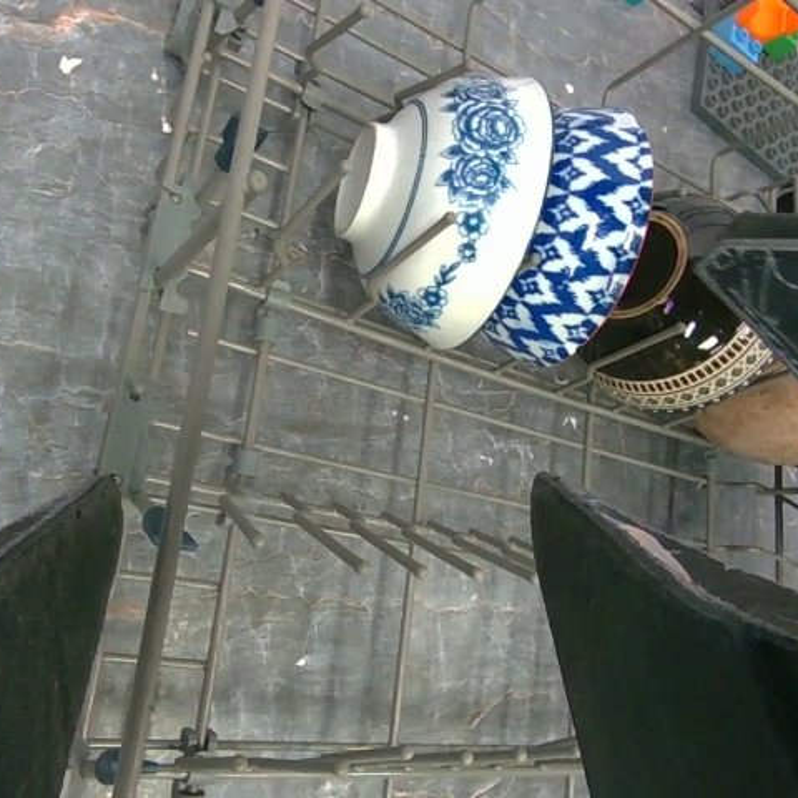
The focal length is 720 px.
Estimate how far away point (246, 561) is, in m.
0.33
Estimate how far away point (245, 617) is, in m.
0.32
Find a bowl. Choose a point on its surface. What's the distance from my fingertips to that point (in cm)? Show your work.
Where the fingertips would meet: at (322, 491), depth: about 14.9 cm
Bowl: at (454, 158), depth: about 26.2 cm
Forward = object depth - fingertip depth = 26.2 - 14.9 = 11.3 cm
Right of the fingertips: about 4.7 cm
Down from the fingertips: about -10.7 cm
Straight-line distance = sqrt(forward^2 + right^2 + down^2) = sqrt(11.3^2 + 4.7^2 + (-10.7)^2) = 16.3 cm
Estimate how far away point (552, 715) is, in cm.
40.2
